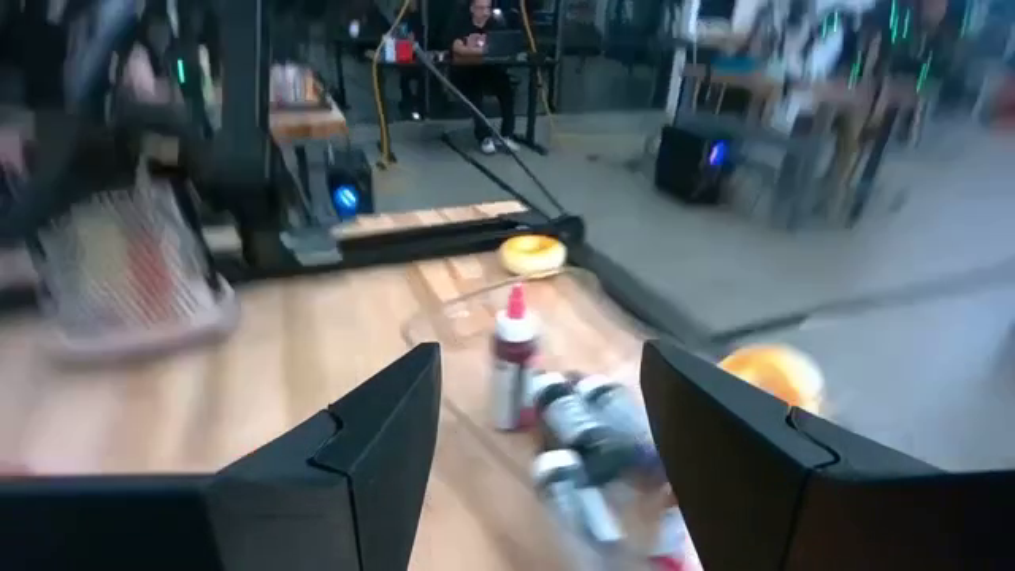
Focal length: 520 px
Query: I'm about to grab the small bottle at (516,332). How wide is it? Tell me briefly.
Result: About 2.9 centimetres.
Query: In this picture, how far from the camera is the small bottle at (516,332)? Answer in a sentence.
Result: The camera is 37.5 centimetres from the small bottle at (516,332).
